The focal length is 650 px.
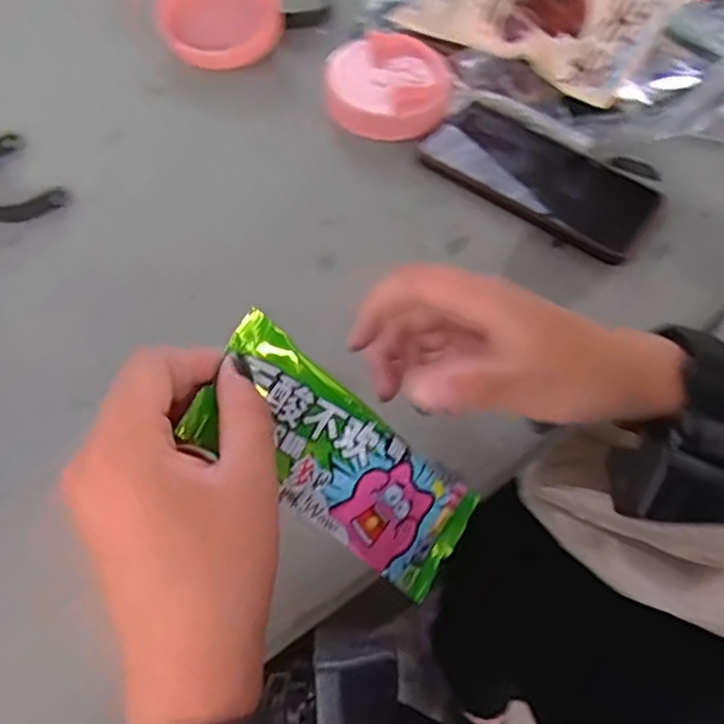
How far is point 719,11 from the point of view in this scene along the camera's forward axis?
502mm

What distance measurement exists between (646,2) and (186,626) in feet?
1.623

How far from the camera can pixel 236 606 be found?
8.14 inches

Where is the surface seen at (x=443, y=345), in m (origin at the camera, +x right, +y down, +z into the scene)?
(0.040, -0.008, 0.322)

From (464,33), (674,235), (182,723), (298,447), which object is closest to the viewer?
(182,723)

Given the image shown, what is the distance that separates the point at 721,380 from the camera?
0.282 m

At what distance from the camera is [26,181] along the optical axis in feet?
1.516

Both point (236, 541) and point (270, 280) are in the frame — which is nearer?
point (236, 541)

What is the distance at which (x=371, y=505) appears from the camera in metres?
0.288

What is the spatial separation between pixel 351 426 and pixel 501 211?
0.794 feet

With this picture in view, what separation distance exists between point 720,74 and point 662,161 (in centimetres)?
8.4

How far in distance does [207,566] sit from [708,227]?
16.52 inches

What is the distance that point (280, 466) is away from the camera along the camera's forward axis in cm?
26.7

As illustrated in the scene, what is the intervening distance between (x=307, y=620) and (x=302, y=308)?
219mm

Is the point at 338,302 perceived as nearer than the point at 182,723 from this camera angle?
No

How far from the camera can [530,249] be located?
0.443m

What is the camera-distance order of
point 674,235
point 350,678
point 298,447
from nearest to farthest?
point 350,678 → point 298,447 → point 674,235

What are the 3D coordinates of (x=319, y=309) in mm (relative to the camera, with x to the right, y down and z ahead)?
(-30, -38, 467)

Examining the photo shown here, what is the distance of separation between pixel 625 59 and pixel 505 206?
0.148 m

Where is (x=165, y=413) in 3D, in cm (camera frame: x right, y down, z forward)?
(-6.6, 1.7, 21.9)

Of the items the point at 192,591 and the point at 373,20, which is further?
the point at 373,20

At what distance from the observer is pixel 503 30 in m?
0.502

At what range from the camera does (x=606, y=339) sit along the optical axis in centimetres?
28.7
